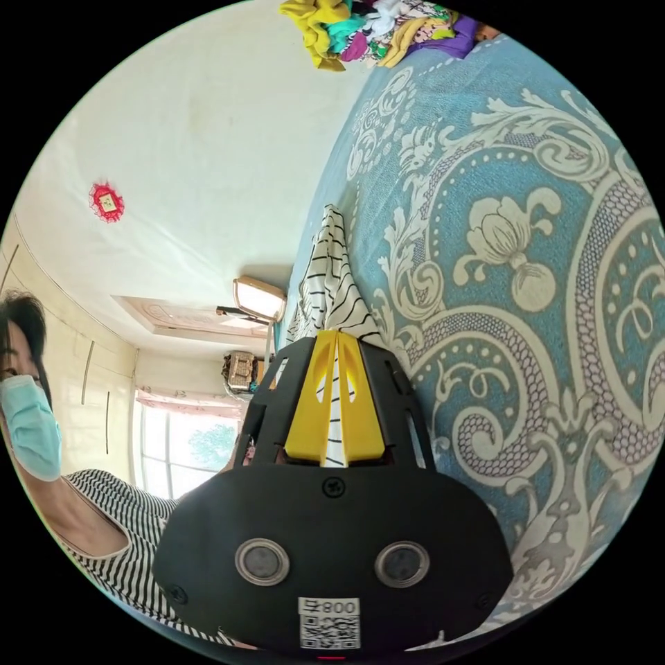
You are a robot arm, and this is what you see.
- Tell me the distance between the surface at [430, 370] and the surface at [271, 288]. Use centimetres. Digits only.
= 148.6
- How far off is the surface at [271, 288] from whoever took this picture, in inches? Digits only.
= 56.7
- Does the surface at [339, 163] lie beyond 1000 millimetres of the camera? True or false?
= false
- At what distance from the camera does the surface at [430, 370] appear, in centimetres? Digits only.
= 13.0
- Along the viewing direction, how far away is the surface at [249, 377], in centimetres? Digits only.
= 321.1
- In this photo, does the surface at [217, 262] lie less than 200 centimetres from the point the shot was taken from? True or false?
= true
